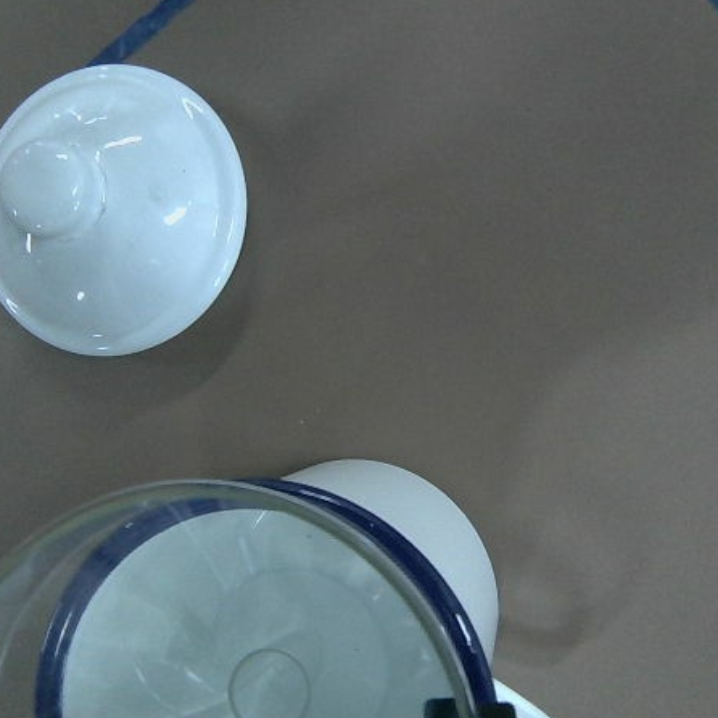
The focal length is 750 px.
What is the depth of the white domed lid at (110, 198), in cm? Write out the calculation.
Actual size: about 10.3 cm
Endpoints: (110, 66), (110, 354)
Size in the image = 354 - 66 = 288 px
Depth = focal length * actual size / size in the image = 750 * 10.3 / 288 = 26.8 cm
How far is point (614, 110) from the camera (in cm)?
25.3
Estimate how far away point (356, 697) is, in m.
0.182
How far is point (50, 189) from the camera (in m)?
0.237
